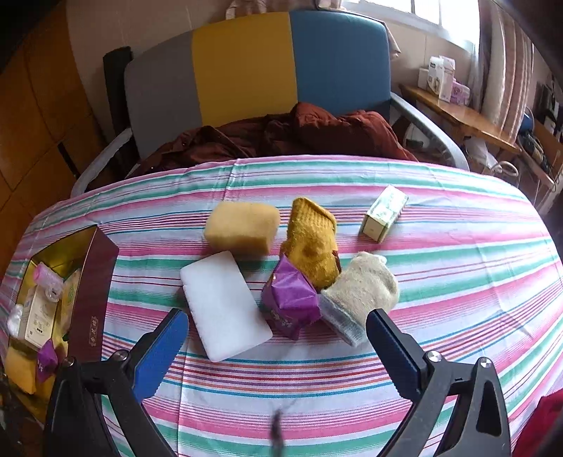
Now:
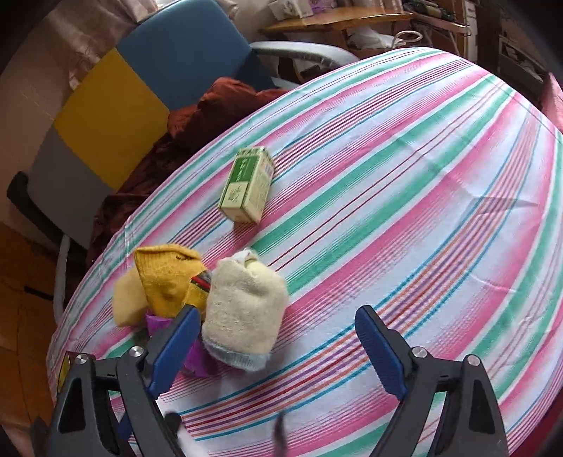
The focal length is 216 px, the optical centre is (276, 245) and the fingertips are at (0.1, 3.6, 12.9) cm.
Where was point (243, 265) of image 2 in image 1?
[384, 266]
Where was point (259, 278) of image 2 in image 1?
[395, 280]
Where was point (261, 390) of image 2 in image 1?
[333, 366]
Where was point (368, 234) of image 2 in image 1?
[443, 294]
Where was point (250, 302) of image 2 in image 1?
[385, 292]
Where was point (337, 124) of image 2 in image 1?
[447, 213]
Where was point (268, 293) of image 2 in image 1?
[395, 293]
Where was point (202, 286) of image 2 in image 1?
[336, 261]
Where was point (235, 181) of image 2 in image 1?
[384, 205]
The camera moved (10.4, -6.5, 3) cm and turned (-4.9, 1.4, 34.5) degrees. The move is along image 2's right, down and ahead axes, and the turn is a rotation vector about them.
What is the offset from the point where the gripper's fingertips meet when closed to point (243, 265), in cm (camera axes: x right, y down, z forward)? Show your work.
Match in image 1: (384, 266)
Lens distortion: too large to triangulate
Estimated depth ~ 14.6 cm
Right of the camera = (x - centre x) * depth / focal length = (243 - 276) * 14.6 / 216 = -2.2 cm
Down from the camera = (y - centre y) * depth / focal length = (265 - 245) * 14.6 / 216 = 1.4 cm
Offset = (right, down, depth) - fingertips = (-2.2, 1.4, 14.6) - (0.1, 3.6, 12.9) = (-2.3, -2.2, 1.7) cm
Would closing now pinch that exact spot? no
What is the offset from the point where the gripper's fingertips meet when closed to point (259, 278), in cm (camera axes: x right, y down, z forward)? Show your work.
Match in image 1: (395, 280)
Lens distortion: too large to triangulate
Estimated depth ~ 13.8 cm
Right of the camera = (x - centre x) * depth / focal length = (259 - 276) * 13.8 / 216 = -1.1 cm
Down from the camera = (y - centre y) * depth / focal length = (278 - 245) * 13.8 / 216 = 2.1 cm
Offset = (right, down, depth) - fingertips = (-1.1, 2.1, 13.8) - (0.1, 3.6, 12.9) = (-1.2, -1.5, 0.9) cm
Would closing now pinch that exact spot? maybe
